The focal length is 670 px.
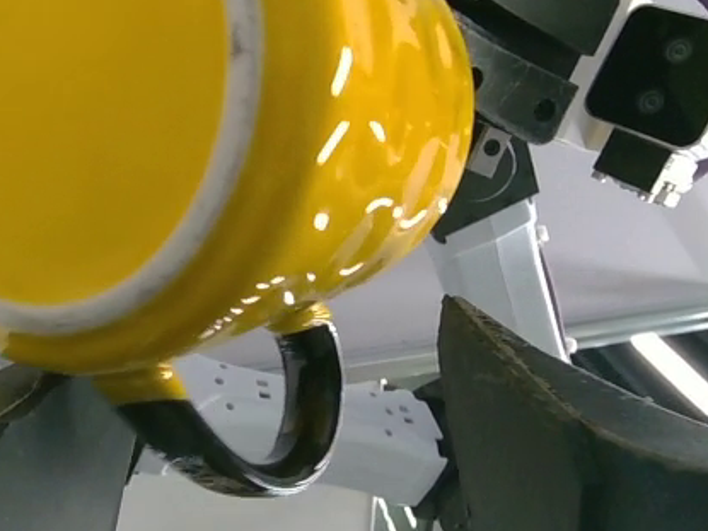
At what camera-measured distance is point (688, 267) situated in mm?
863

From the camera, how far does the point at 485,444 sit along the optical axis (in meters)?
0.115

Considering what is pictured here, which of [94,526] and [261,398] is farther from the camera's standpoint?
[261,398]

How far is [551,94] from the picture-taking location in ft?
0.689

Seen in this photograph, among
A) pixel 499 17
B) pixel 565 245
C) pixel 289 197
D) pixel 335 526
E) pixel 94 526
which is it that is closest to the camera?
pixel 289 197

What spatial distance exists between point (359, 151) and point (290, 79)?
1.4cm

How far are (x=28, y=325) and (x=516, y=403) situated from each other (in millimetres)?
67

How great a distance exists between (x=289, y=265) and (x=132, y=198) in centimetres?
2.0

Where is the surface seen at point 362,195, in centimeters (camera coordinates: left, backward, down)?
(-0.1, -8.8, -0.9)

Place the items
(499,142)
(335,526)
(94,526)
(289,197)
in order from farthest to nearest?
1. (335,526)
2. (499,142)
3. (94,526)
4. (289,197)

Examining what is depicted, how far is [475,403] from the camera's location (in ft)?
0.393

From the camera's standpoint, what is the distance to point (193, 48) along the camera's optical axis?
0.071 m

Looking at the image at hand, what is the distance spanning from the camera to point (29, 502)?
0.081m

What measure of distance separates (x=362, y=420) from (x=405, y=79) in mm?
362

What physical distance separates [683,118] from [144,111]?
203mm

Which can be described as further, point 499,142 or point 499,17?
point 499,142

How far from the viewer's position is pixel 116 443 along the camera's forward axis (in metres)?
0.119

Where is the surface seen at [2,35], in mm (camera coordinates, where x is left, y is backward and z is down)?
(44, -78, -29)

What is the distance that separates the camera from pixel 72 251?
3.11 inches

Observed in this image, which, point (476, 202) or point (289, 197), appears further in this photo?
point (476, 202)

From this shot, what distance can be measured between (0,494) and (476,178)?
260mm

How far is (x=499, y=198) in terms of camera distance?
0.333 metres

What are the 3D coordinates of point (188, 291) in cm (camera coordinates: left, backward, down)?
(1.9, -7.7, 0.3)
